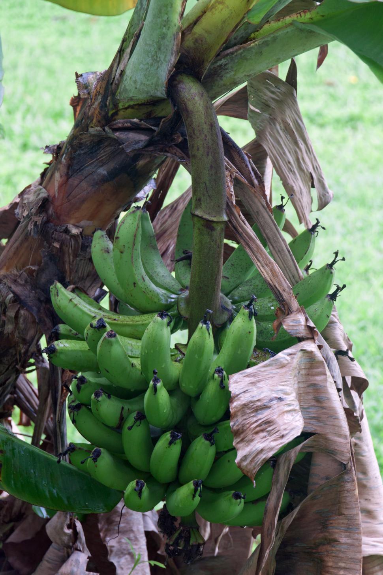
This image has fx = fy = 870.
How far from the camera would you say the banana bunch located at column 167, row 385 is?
The depth is 1.307 m.
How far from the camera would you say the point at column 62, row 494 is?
The depth is 1.356 m.
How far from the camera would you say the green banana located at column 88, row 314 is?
The depth is 1.388 m.
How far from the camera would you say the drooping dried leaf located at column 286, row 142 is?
The depth is 1.572 m.
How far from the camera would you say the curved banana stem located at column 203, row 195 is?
The depth is 1.272 m.
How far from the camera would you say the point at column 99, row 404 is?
The depth is 1.279 m.
